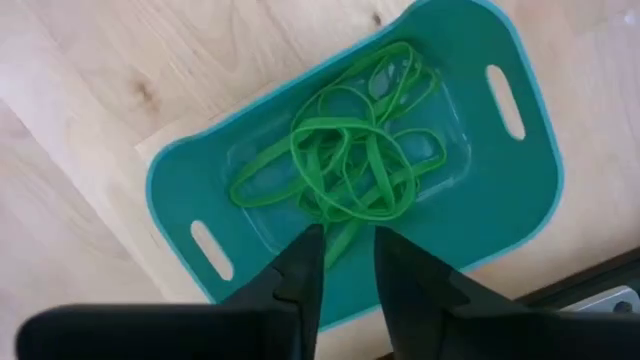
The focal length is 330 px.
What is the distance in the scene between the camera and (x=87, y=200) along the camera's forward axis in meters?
0.20

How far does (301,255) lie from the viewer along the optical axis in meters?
0.08

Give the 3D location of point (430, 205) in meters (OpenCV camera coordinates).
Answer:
(0.061, 0.013, 0.180)

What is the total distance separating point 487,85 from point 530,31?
0.06 metres

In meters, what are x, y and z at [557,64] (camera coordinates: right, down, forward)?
(0.123, -0.061, 0.166)

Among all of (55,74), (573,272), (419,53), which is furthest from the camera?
(573,272)

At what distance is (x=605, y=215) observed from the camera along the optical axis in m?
0.19

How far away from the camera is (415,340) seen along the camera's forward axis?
0.07 metres

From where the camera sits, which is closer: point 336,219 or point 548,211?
point 548,211

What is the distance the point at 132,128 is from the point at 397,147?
148 millimetres

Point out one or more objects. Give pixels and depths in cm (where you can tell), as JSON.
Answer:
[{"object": "green band", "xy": [349, 159]}, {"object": "teal basket", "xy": [500, 216], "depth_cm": 14.4}]

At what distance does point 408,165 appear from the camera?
0.17 meters

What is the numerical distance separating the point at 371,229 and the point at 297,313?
130 mm

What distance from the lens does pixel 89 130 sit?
185 millimetres

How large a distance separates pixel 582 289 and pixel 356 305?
144mm

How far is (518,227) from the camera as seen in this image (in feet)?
0.44

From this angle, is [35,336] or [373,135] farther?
[373,135]

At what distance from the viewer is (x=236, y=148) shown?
180 mm
